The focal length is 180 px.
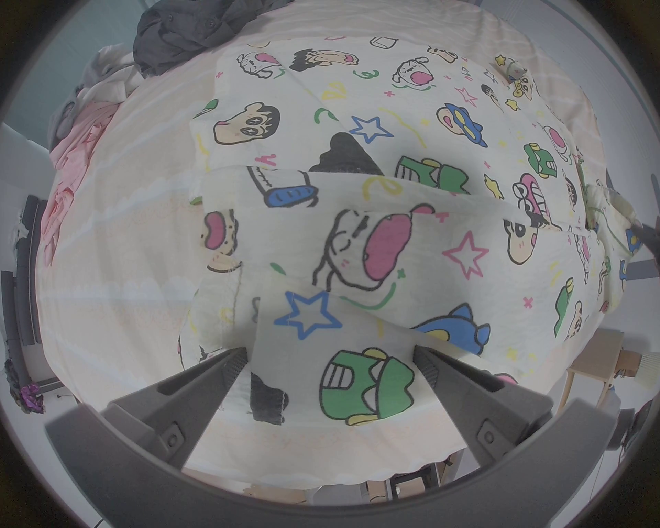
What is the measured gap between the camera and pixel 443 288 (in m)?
0.073

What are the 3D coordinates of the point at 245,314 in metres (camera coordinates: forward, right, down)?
(0.078, -0.040, 0.023)

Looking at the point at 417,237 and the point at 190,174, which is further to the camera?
the point at 190,174

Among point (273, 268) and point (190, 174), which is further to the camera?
point (190, 174)

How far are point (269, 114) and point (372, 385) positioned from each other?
0.165 meters

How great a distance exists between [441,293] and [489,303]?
0.032m

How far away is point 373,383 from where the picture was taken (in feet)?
0.237

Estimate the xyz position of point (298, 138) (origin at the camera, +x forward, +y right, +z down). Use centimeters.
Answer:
(8.6, -1.7, -7.0)

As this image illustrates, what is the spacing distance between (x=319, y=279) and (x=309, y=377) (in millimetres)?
44

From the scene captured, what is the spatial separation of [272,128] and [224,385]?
143 mm

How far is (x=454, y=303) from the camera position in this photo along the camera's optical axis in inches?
2.84

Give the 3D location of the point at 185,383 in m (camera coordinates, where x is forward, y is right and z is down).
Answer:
(0.049, -0.056, 0.046)

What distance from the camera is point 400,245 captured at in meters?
0.075

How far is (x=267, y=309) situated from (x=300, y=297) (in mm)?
17

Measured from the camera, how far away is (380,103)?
0.323 ft

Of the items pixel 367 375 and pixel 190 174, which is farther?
pixel 190 174

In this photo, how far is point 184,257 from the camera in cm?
9.4

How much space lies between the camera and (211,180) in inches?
3.32

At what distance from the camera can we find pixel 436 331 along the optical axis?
72 mm

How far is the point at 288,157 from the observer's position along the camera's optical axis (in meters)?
0.087
